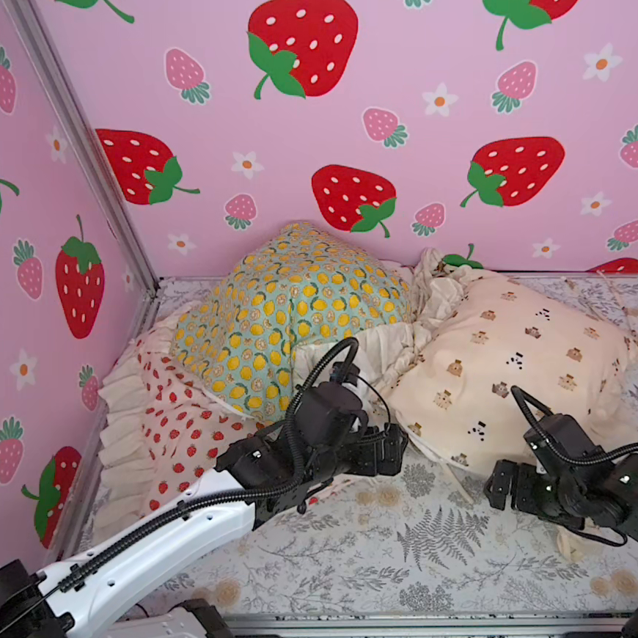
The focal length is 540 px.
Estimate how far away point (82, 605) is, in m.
0.419
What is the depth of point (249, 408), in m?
0.813
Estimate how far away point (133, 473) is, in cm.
92.1
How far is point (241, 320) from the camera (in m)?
0.878
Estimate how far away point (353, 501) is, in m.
0.913
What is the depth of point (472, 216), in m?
1.163
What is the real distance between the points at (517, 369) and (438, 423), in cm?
16.7
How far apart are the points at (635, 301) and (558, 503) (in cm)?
70.1
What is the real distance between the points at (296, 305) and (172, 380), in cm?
29.1
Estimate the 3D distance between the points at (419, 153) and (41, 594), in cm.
90.3
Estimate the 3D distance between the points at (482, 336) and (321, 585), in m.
0.494
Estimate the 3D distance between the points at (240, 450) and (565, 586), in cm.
56.9
